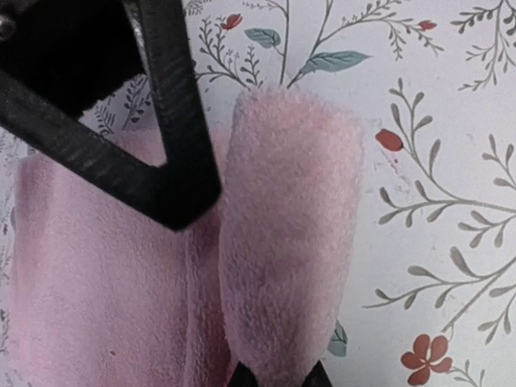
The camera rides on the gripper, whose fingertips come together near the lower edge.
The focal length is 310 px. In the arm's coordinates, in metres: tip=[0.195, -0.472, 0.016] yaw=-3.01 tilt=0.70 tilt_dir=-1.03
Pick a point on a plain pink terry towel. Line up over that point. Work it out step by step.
Plain pink terry towel: pixel (116, 318)
Spot straight below the gripper: (279, 370)
Error right in the image ≈ -0.083 m
Error up in the image ≈ 0.009 m
Image right, in the arm's axes = (cos(yaw), sin(yaw)) = (cos(-3.01), sin(-3.01)) = (-0.991, -0.131)
Image up, in the arm's axes = (-sin(yaw), cos(yaw)) = (0.131, -0.991)
Move = error right × image right + error up × image up = -0.083 × (-0.991, -0.131) + 0.009 × (0.131, -0.991) = (0.083, 0.002) m
Goal = tip + move = (0.195, -0.472) + (0.083, 0.002) = (0.278, -0.470) m
Length of the move = √(0.083² + 0.002²) = 0.083 m
Lined up to begin with (within 0.02 m)? 0.083 ≥ 0.02, so no
